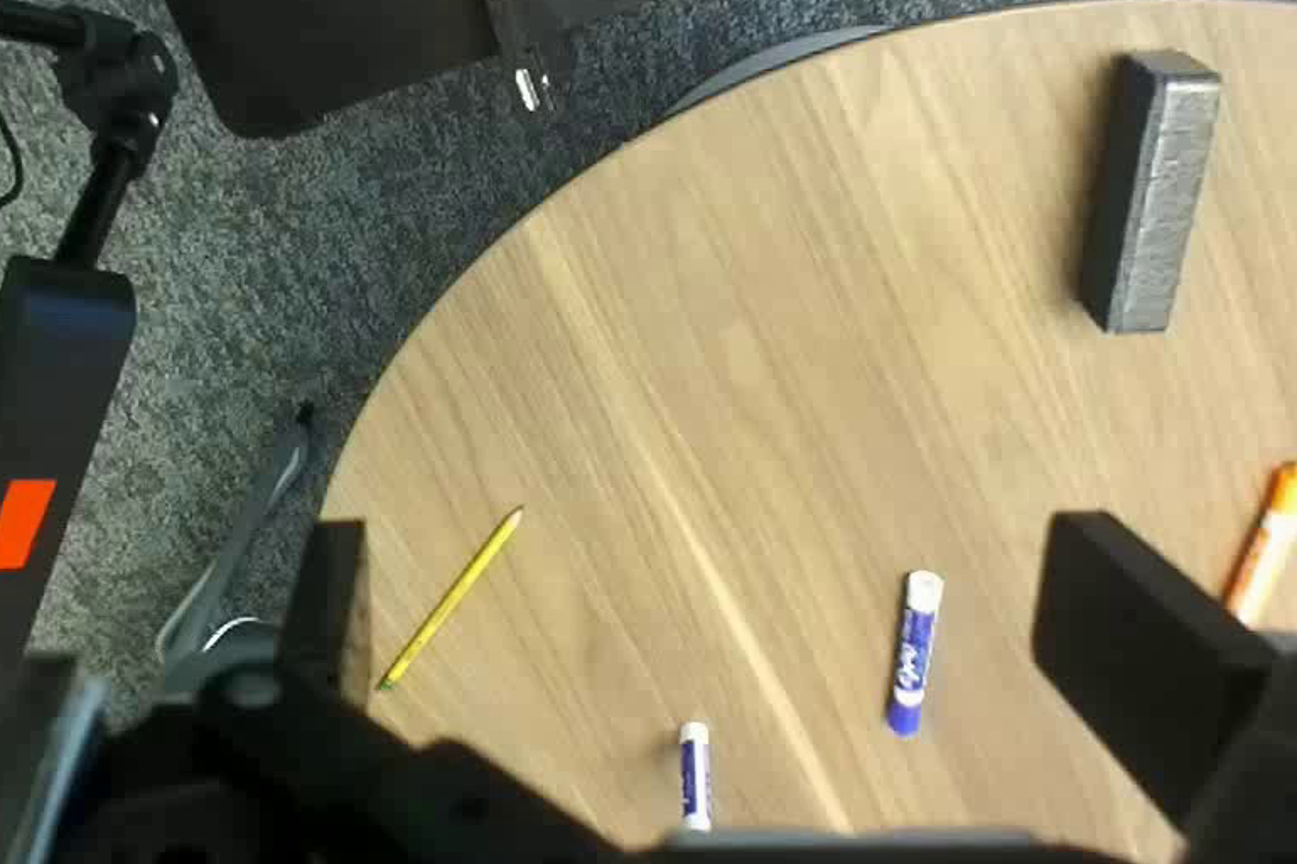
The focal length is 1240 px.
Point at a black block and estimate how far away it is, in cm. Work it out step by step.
Pixel: (1154, 199)
Opposite edges: (1115, 332), (1174, 51)
Apparent size = sqrt((1174 - 1115)**2 + (332 - 51)**2) = 287 px
Physical size ~ 13.7 cm
Depth = focal length * physical size / apparent size = 1240 * 13.7 / 287 = 59.2 cm
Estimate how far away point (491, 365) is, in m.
0.733
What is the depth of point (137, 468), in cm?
172.8
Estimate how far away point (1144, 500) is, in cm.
72.5
